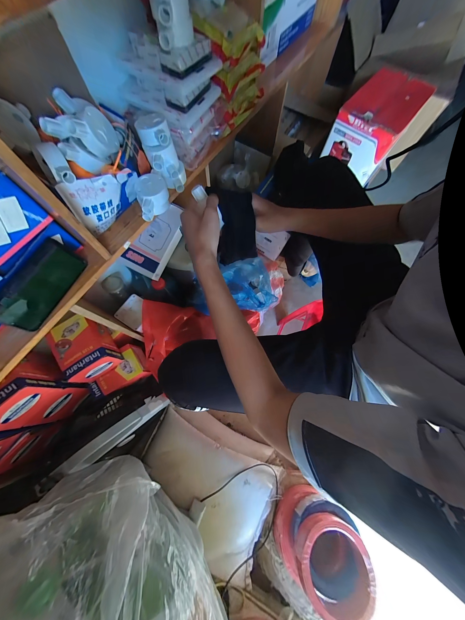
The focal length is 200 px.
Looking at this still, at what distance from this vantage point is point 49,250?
0.370m

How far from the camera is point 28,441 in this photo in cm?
54.0

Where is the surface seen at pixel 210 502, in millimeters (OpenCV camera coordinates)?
(-71, 618, 649)

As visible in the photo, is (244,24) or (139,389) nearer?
(244,24)

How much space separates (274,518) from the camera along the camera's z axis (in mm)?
732

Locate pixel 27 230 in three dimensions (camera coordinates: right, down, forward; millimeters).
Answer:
(-340, -132, 335)

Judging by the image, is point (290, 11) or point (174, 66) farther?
point (290, 11)

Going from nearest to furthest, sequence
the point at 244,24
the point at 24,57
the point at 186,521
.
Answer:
the point at 24,57, the point at 244,24, the point at 186,521

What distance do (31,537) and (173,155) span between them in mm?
809

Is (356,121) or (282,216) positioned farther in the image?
(356,121)

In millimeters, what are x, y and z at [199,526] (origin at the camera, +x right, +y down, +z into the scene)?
(-99, 655, 611)

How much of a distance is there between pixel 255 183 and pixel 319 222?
63.2 centimetres

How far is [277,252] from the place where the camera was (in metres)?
0.884

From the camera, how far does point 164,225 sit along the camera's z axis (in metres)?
0.614

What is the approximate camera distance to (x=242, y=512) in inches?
27.24

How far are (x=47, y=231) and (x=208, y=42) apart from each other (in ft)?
1.594

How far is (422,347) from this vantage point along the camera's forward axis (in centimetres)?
20.4

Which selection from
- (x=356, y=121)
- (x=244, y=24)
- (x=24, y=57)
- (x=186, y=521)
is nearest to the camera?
(x=24, y=57)

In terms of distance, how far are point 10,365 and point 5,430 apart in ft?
0.827

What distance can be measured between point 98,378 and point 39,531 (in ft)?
1.124

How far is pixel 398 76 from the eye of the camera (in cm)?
80.2

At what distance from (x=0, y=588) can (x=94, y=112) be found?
0.813m

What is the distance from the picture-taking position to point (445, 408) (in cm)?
15.0
